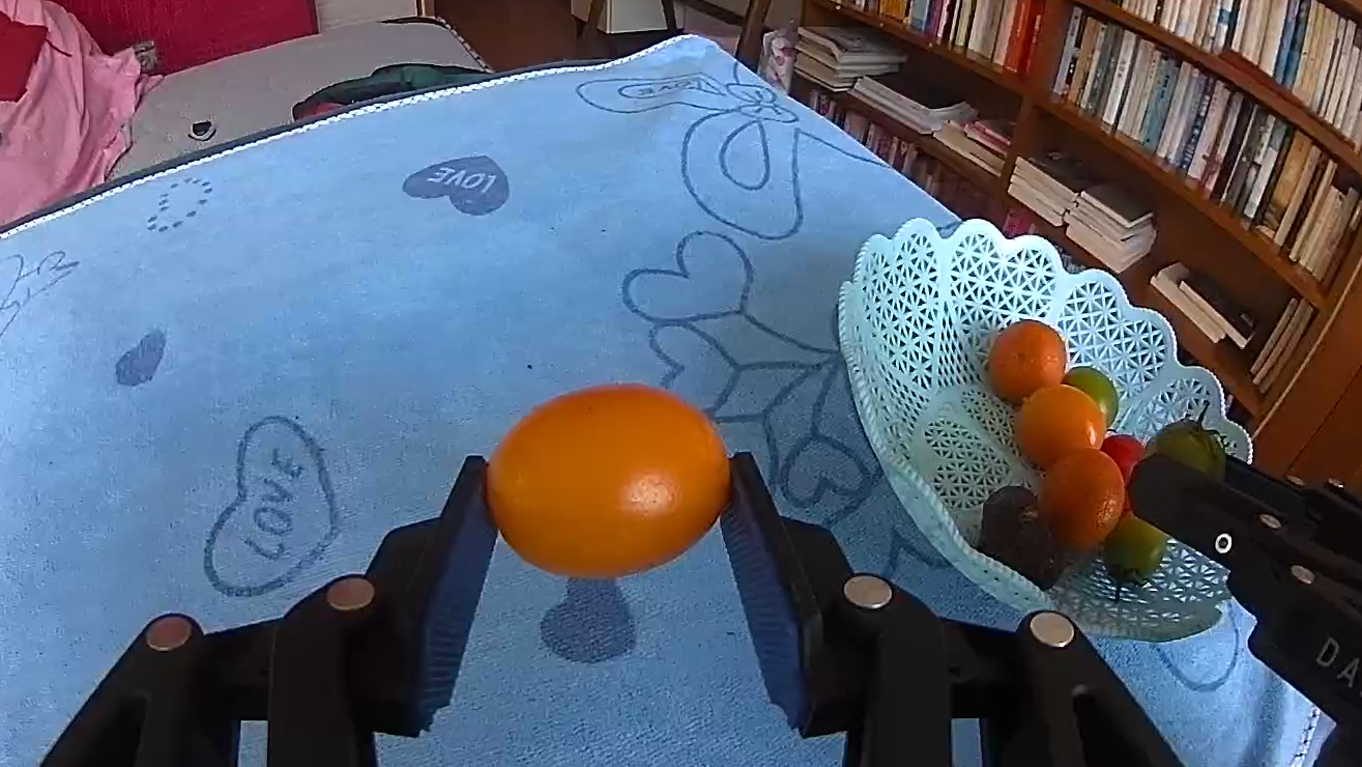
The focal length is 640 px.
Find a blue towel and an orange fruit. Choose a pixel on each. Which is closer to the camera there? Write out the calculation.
Blue towel: pixel (306, 299), depth ≈ 30.3 cm
Orange fruit: pixel (611, 480), depth ≈ 10.2 cm
Comparison: 10.2 < 30.3
Closer to the camera: orange fruit
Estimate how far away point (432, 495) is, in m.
0.226
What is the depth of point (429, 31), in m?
1.916
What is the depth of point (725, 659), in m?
0.183
